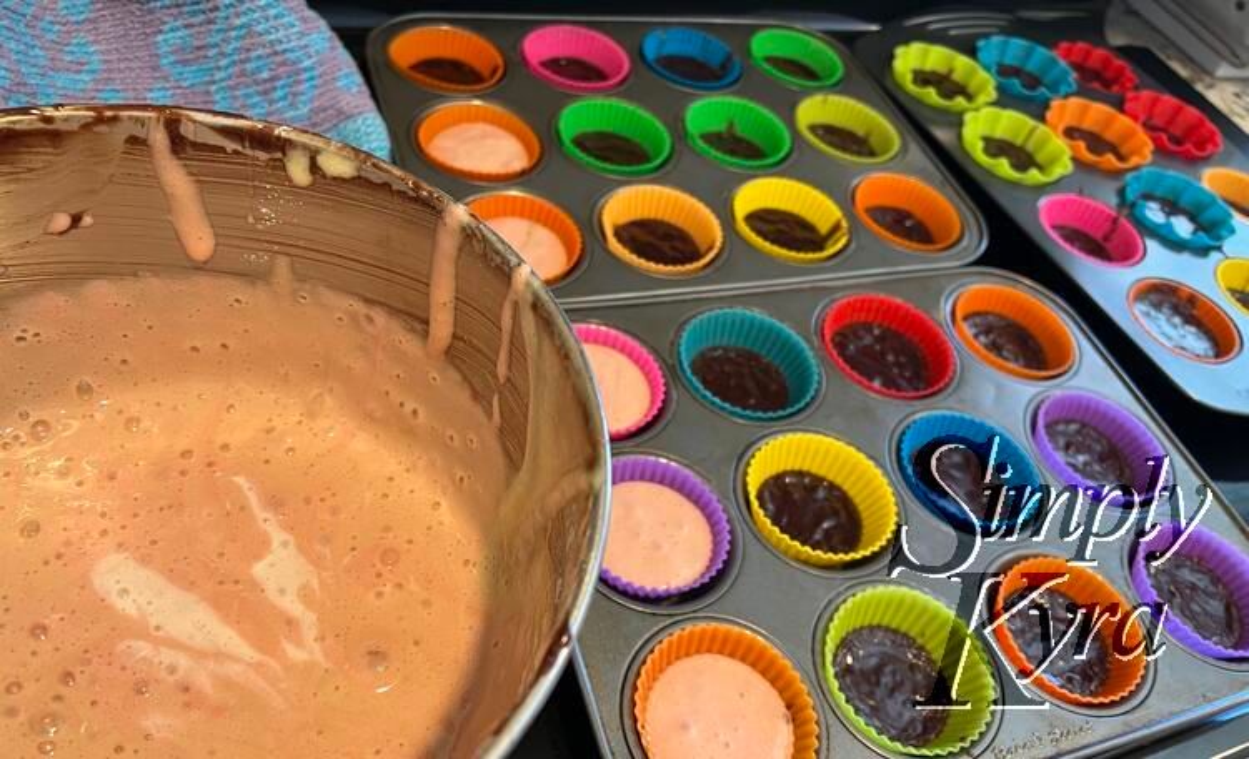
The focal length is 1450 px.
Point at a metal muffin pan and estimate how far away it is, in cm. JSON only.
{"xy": [681, 163], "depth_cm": 78.1}
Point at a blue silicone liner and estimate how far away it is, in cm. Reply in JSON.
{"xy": [756, 342], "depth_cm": 71.5}
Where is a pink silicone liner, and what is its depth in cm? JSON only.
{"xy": [638, 362], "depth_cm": 67.9}
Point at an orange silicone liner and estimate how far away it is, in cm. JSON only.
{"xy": [1083, 596], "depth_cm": 64.5}
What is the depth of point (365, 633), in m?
0.46
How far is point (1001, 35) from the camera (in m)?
0.93
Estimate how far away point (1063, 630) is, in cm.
63.5
